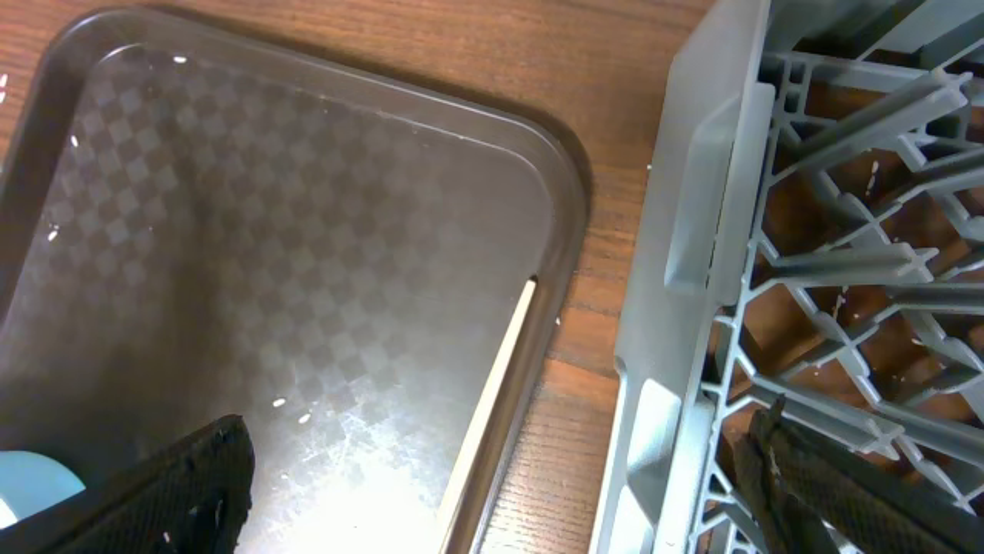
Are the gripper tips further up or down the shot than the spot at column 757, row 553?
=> Up.
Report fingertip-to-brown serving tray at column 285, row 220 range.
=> ~204 millimetres.
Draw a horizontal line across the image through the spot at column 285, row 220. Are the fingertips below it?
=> Yes.
